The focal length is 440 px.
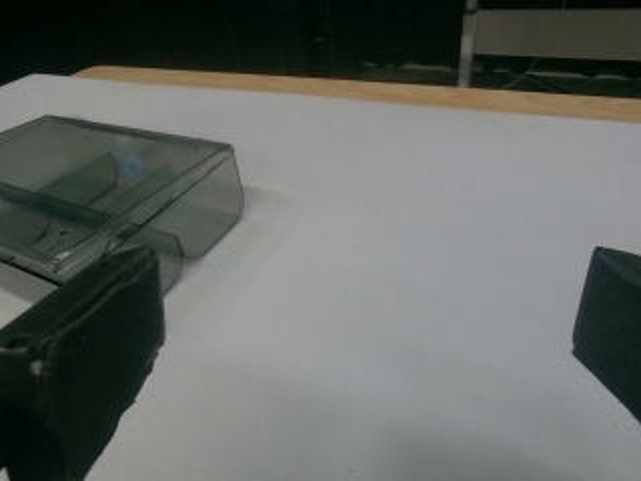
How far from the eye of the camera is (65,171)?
324 mm

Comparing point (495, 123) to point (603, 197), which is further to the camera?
point (495, 123)

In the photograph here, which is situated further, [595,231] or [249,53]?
[249,53]

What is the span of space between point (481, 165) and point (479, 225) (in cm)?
7.0

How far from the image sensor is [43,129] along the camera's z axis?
1.047 ft

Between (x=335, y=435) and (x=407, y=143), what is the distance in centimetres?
23.9

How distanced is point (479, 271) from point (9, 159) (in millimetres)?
318

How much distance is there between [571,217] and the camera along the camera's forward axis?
253 millimetres

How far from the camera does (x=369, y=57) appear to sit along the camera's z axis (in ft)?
7.101

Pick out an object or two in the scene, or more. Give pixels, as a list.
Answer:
- box [71, 189]

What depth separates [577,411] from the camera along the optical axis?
16.6 cm

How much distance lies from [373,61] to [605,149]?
6.750ft

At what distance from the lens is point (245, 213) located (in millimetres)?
291

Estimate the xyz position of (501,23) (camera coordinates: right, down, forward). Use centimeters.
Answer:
(61.0, -73.2, 145.3)

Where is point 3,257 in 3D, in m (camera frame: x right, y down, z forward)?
(-0.153, 0.008, 0.208)

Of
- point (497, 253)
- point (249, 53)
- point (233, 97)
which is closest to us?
point (497, 253)

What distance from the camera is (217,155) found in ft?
0.826

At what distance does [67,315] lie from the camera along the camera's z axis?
0.203ft
